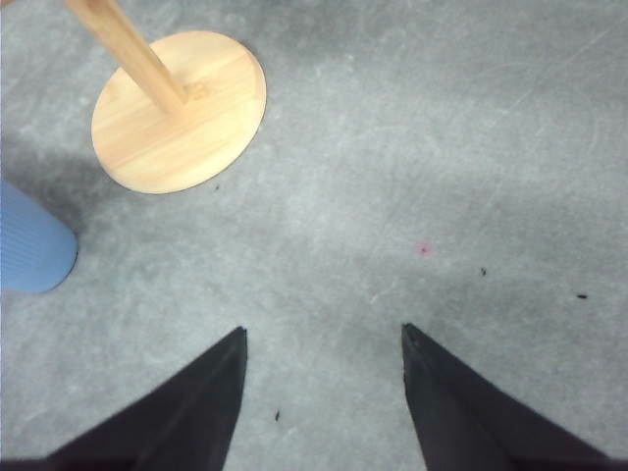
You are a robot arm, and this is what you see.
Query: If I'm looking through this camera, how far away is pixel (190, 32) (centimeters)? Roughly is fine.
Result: Maybe 38 cm.
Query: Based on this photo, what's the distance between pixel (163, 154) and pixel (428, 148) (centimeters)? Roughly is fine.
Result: I get 20 cm.
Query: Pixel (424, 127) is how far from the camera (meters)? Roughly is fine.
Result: Estimated at 0.31 m.
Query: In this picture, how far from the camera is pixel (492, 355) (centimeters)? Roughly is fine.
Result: 25 cm.
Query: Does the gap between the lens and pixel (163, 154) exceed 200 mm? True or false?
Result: true
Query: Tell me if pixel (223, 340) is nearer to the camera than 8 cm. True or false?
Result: false
